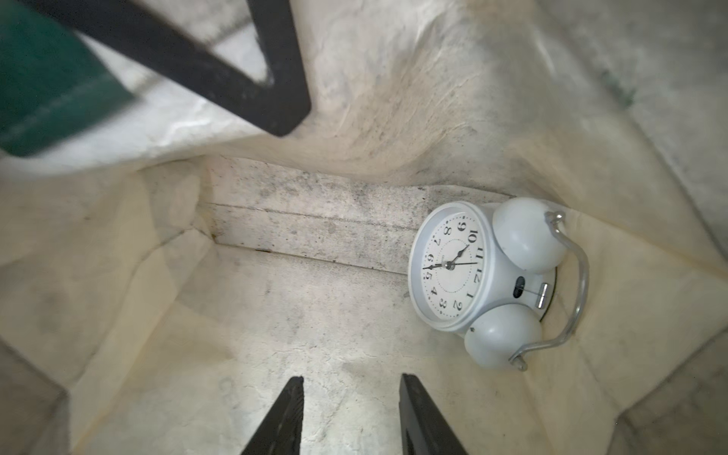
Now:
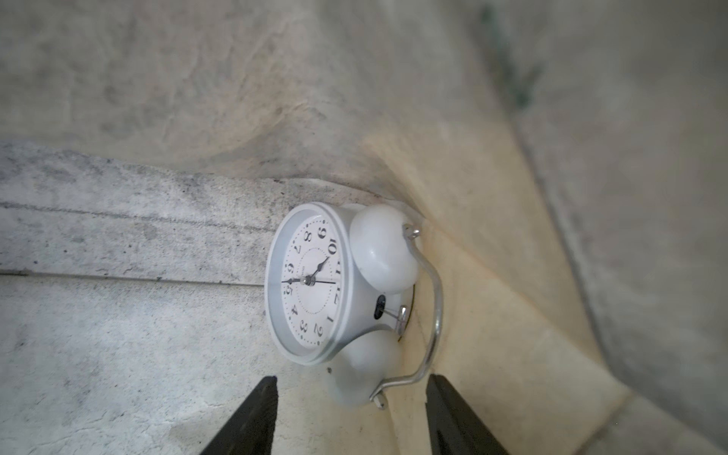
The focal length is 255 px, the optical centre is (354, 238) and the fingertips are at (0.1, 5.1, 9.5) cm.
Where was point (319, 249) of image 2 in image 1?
[458, 239]
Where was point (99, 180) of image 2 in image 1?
[309, 193]
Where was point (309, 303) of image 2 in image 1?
[449, 285]
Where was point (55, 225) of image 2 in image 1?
[285, 223]
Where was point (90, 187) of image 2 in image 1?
[305, 198]
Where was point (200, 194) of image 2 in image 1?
[364, 201]
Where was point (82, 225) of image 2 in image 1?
[297, 222]
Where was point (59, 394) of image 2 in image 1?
[285, 325]
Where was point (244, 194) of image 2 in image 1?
[394, 200]
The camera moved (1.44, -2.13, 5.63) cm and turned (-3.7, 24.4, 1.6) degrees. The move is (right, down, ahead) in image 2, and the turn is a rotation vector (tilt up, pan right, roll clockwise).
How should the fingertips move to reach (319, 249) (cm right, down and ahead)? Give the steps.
Same point in image 1: (458, 239)
Lens distortion: small
With the camera's turn undone = (458, 239) rotated by (3.7, -24.4, -1.6) degrees = (344, 222)
Shift in y = 222 − 249 = -27 px
Pixels from centre = 222 − 238 = -16 px
Depth = (focal length × move down − pixels from centre × move ahead) ÷ shift = (255 × (-2.13) − (-16) × 5.63) ÷ (-27) = (-543.15 − (-90.08)) ÷ (-27) = -453.07 ÷ (-27) = 16.8 cm
Right of the camera = (x − centre x) × depth ÷ focal length = (319 − 354) × 16.8 ÷ 255 = -2.3 cm
Down from the camera = (y − centre y) × depth ÷ focal length = (249 − 238) × 16.8 ÷ 255 = 0.7 cm
From the fingertips = (right, down, depth) − fingertips = (-2.3, 0.7, 16.8) − (0.1, 5.1, 9.5) = (-2.4, -4.4, 7.3) cm
If I closed now, would that point be between the fingertips? no
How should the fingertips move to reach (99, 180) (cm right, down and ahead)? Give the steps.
Same point in image 1: (309, 193)
Lens distortion: small
With the camera's turn undone = (309, 193) rotated by (3.7, -24.4, -1.6) degrees = (176, 168)
Shift in x = 176 − 99 = 77 px
Pixels from centre = 176 − 354 = -178 px
Depth = (focal length × move right − pixels from centre × move ahead) ÷ shift = (255 × 1.44 − (-178) × 5.63) ÷ 77 = (367.2 − (-1002.14)) ÷ 77 = 1369.34 ÷ 77 = 17.8 cm
Right of the camera = (x − centre x) × depth ÷ focal length = (99 − 354) × 17.8 ÷ 255 = -17.8 cm
Down from the camera = (y − centre y) × depth ÷ focal length = (180 − 238) × 17.8 ÷ 255 = -4.0 cm
From the fingertips = (right, down, depth) − fingertips = (-17.8, -4.0, 17.8) − (0.1, 5.1, 9.5) = (-17.9, -9.1, 8.3) cm
If I closed now, would that point be between the fingertips? no
